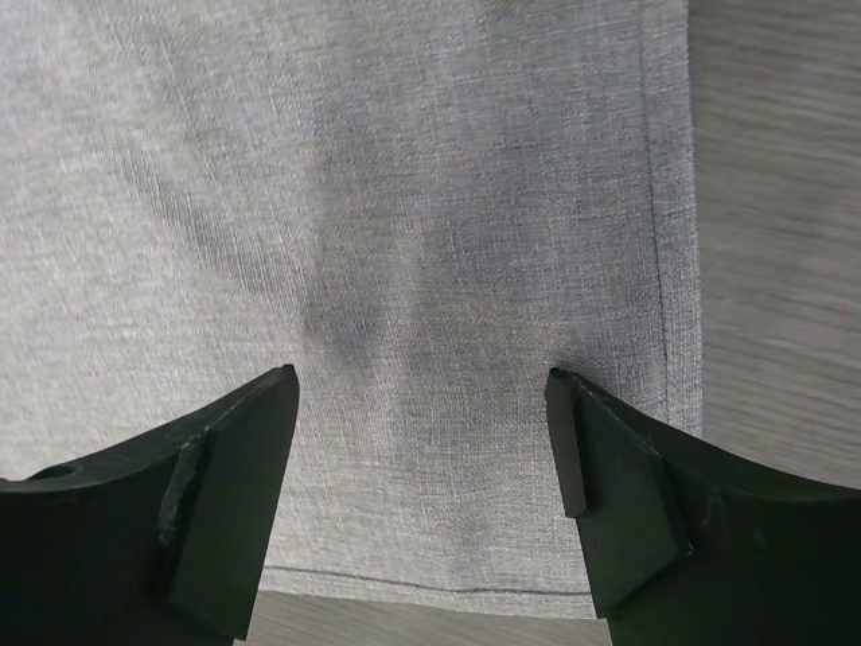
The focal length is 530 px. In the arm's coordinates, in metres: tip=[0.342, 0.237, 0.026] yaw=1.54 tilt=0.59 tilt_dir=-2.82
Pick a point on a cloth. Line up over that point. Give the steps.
Cloth: pixel (423, 202)
Where the gripper would land: (432, 368)
Offset right in the image ≈ -0.003 m
Offset up in the image ≈ 0.050 m
Image right, in the arm's axes = (cos(yaw), sin(yaw)) = (cos(1.54), sin(1.54)) = (0.031, 1.000)
Image up, in the arm's axes = (-sin(yaw), cos(yaw)) = (-1.000, 0.031)
Move = offset right × image right + offset up × image up = -0.003 × (0.031, 1.000) + 0.050 × (-1.000, 0.031) = (-0.050, -0.001) m
New position = tip + move = (0.342, 0.237) + (-0.050, -0.001) = (0.292, 0.236) m
Distance to move = √((-0.050)² + (-0.001)²) = 0.050 m
Lined up before the move (within 0.02 m)? 0.050 ≥ 0.02, so no
